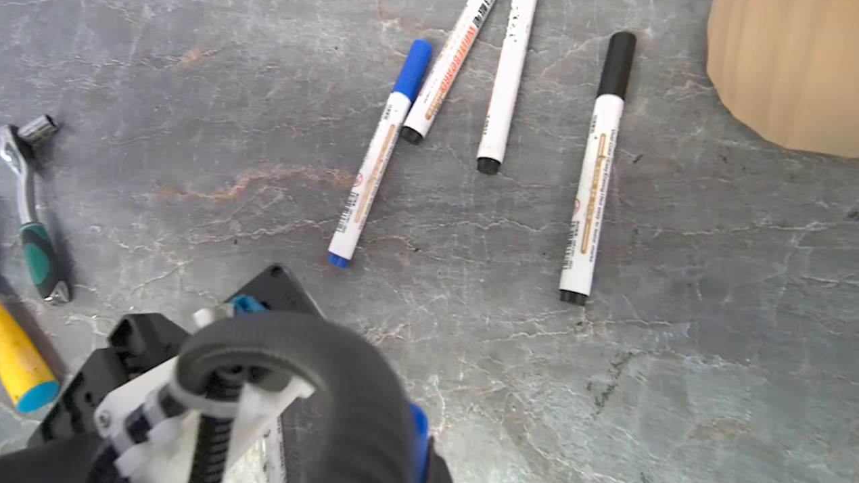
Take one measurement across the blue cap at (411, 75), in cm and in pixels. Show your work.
Actual size ≈ 3.4 cm
Opposite edges: (403, 95), (426, 41)
Size in the image = sqrt((426 - 403)^2 + (95 - 41)^2) = 59 px
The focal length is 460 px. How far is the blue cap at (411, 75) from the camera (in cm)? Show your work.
Distance from the camera = focal length * actual size / size in the image = 460 * 3.4 / 59 = 26.5 cm
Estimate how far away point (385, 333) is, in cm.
25.9
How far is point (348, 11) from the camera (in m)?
0.310
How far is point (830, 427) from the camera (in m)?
0.193
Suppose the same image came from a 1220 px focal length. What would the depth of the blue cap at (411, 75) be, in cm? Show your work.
Distance from the camera = focal length * actual size / size in the image = 1220 * 3.4 / 59 = 70.3 cm
